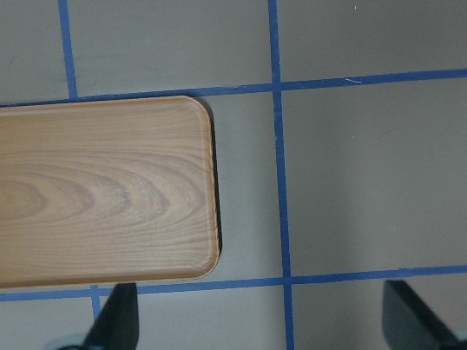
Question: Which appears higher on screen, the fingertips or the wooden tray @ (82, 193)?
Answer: the wooden tray @ (82, 193)

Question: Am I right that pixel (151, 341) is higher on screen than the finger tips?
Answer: no

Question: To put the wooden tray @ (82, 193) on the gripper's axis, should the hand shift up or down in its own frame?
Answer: down

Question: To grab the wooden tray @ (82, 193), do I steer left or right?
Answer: left

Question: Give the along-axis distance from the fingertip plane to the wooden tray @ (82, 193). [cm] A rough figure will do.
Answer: 33 cm

